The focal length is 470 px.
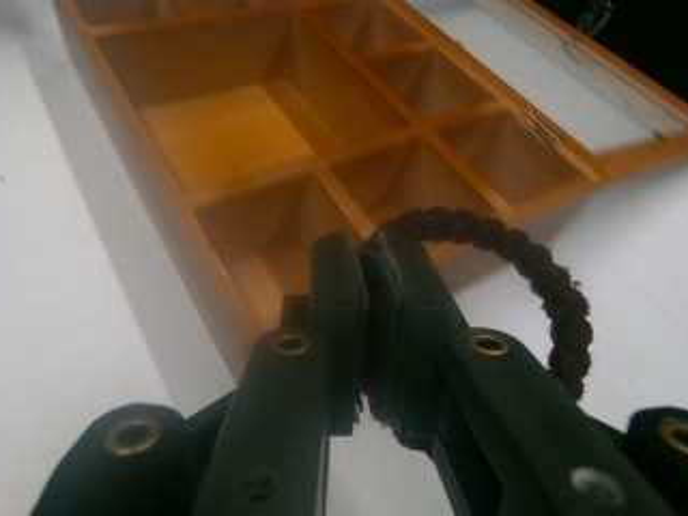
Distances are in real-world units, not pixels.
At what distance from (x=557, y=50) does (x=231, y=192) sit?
35.4 centimetres

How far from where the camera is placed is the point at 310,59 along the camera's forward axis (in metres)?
0.285

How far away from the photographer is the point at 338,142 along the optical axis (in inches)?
11.18

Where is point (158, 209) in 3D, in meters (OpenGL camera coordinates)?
(-0.081, 0.021, -0.200)

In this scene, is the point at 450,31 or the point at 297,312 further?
the point at 450,31

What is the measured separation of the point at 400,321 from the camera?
80 mm

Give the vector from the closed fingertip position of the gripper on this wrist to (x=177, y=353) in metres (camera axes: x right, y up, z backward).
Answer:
(-0.074, -0.034, -0.080)

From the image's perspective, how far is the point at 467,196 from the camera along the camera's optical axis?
0.217 meters

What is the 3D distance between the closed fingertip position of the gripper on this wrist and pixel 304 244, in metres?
0.118

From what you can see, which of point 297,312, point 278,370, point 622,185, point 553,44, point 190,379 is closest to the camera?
point 278,370

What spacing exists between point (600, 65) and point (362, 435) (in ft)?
1.191

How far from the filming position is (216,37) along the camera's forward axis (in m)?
0.266

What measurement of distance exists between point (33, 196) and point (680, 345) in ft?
1.109

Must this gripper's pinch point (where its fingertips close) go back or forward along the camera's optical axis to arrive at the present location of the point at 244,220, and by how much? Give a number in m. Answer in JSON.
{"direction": "forward", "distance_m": 0.088}

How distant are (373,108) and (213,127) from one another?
98 mm

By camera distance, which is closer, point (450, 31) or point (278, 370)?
point (278, 370)

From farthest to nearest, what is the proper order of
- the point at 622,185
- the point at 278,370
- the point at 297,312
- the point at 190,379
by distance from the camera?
the point at 622,185
the point at 190,379
the point at 297,312
the point at 278,370

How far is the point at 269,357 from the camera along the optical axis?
71 millimetres

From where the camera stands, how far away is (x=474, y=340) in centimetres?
7.4

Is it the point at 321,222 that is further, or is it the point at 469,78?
the point at 469,78

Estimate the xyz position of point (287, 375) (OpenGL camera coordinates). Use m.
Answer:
(-0.008, -0.017, -0.067)

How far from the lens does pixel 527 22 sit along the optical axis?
0.420m

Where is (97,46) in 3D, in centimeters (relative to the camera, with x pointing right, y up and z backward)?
(-12.0, 10.3, -22.2)

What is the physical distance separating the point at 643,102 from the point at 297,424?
1.348ft

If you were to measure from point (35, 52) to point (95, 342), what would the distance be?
0.717ft

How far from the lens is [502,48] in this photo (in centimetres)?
40.7

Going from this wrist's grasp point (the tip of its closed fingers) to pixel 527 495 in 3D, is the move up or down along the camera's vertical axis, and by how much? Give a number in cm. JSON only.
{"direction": "down", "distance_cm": 1.9}
